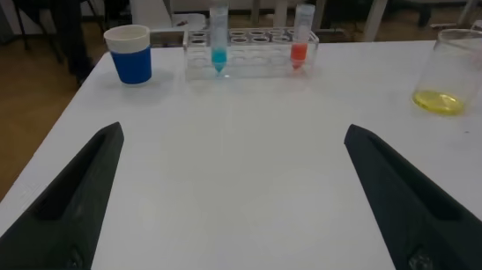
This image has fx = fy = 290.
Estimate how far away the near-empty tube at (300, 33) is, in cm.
49.4
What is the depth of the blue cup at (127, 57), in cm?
52.0
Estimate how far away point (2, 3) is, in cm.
264.7
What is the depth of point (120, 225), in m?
0.301
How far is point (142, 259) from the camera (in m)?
0.273
